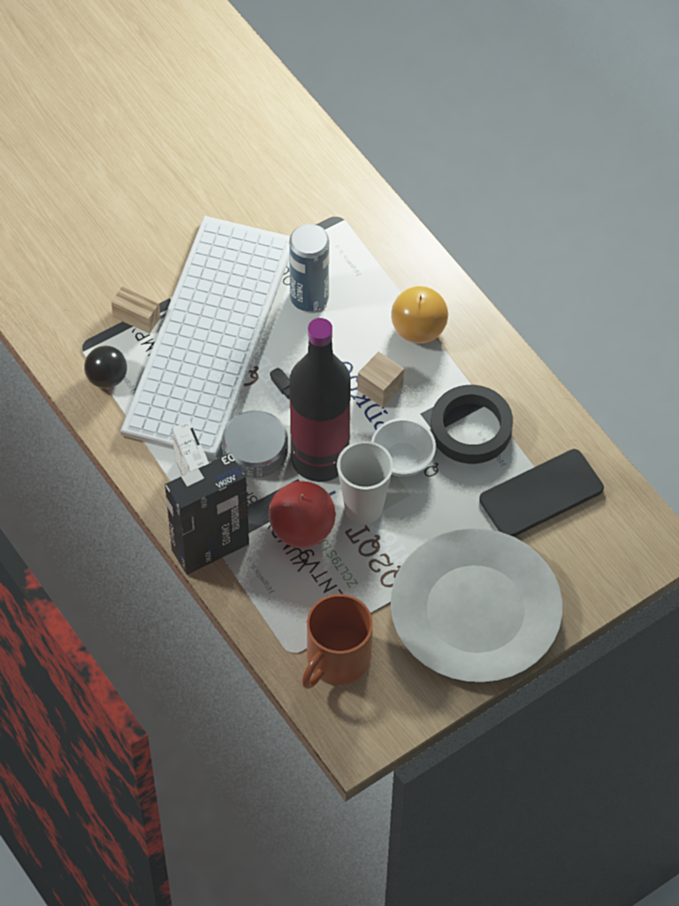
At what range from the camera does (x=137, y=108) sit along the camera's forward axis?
11.500ft

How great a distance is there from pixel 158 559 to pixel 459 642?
1.085 metres

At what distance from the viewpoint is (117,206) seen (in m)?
3.418

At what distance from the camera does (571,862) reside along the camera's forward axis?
335.8cm

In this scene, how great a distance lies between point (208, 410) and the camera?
10.593ft

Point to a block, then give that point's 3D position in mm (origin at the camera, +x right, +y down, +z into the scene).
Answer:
[135, 310], at (-269, -189, 3285)

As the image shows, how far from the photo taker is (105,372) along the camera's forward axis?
322.0 cm

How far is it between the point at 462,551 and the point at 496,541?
0.044 m

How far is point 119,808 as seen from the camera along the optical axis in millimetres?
2709

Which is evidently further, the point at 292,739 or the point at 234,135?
the point at 292,739

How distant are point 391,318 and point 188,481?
43.5 cm

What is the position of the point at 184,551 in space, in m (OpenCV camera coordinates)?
(-0.192, 0.122, 3.070)

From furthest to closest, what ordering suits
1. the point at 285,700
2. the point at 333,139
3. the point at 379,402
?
1. the point at 333,139
2. the point at 379,402
3. the point at 285,700

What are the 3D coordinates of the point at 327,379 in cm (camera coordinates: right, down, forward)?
(-1.4, -9.0, 301.3)

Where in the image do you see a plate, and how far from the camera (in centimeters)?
(476, 604), 310.2 centimeters

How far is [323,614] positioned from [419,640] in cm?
12.6

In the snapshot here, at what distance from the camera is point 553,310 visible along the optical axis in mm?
4318

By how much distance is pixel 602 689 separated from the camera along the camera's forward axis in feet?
9.398
